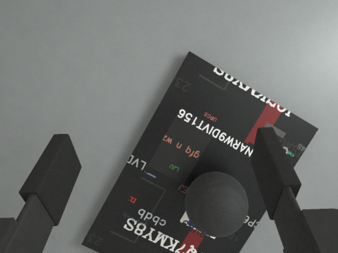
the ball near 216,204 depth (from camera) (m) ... 0.197
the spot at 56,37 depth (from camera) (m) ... 0.236
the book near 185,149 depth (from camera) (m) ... 0.245
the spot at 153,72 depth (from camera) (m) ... 0.243
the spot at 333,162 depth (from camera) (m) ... 0.260
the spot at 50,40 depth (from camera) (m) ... 0.237
